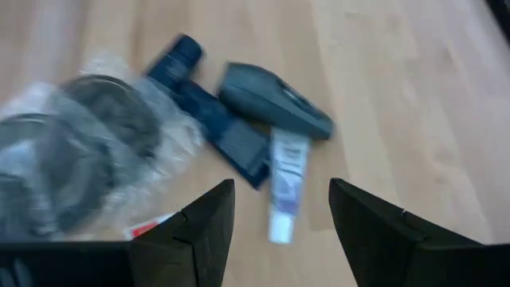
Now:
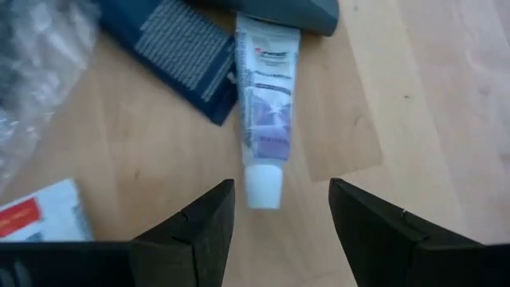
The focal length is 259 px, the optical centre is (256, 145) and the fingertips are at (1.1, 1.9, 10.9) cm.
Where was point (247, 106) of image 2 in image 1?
[274, 180]
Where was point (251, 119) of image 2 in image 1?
[275, 189]
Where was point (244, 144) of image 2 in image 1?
[270, 203]
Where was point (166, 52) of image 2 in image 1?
[234, 148]
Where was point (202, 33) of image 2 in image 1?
[253, 137]
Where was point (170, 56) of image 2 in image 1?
[235, 150]
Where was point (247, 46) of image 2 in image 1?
[277, 145]
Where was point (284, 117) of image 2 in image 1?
[295, 190]
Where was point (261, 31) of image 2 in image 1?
[286, 136]
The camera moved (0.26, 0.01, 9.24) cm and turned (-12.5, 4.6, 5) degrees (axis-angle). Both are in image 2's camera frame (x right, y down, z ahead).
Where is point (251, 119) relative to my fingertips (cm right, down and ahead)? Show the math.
Same point in image 1: (275, 189)
Lens distortion: small
With the camera's turn undone = (275, 189) rotated by (12.5, -4.6, -5) degrees = (255, 131)
Disparity in y = 131 − 119 = 12 px
Pixels from centre = 131 − 145 = -14 px
Depth = (focal length × move down − pixels from centre × move ahead) / disparity = (259 × 0.01 − (-14) × 9.24) / 12 = (2.59 − (-129.36)) / 12 = 131.95 / 12 = 11.0 cm
Right of the camera = (x − centre x) × depth / focal length = (251 − 256) × 11.0 / 259 = -0.2 cm
Down from the camera = (y − centre y) × depth / focal length = (119 − 145) × 11.0 / 259 = -1.1 cm
From the fingertips = (right, down, depth) − fingertips = (-0.2, -1.1, 11.0) − (1.1, 1.9, 10.9) = (-1.3, -3.0, 0.1) cm
Between the fingers? no
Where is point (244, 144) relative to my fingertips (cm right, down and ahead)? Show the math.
Same point in image 1: (270, 203)
Lens distortion: small
With the camera's turn undone = (270, 203) rotated by (12.5, -4.6, -5) degrees = (251, 145)
Disparity in x = 251 − 244 = 7 px, too small to triangulate
Depth ≈ 11.3 cm
Right of the camera = (x − centre x) × depth / focal length = (244 − 256) × 11.3 / 259 = -0.5 cm
Down from the camera = (y − centre y) × depth / focal length = (144 − 145) × 11.3 / 259 = 0.0 cm
From the fingertips = (right, down, depth) − fingertips = (-0.5, 0.0, 11.3) − (1.1, 1.9, 10.9) = (-1.6, -1.9, 0.4) cm
Between the fingers? maybe
